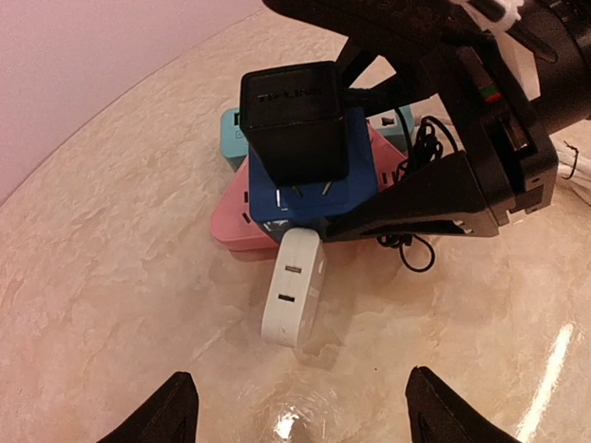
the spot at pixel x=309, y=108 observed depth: 0.105 metres
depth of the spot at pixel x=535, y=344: 0.158 metres
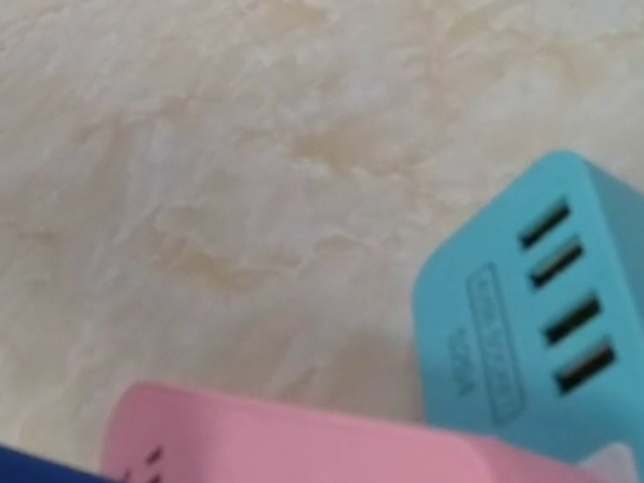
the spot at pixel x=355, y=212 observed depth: 0.252 metres
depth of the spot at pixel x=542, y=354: 0.144 metres
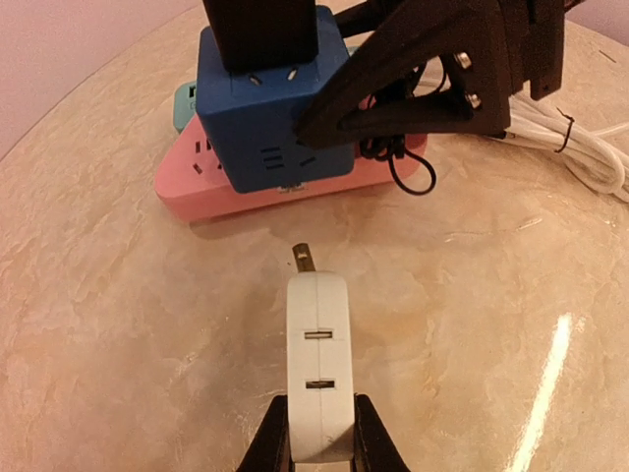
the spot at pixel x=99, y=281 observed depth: 0.195 metres
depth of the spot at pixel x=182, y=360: 0.163 metres
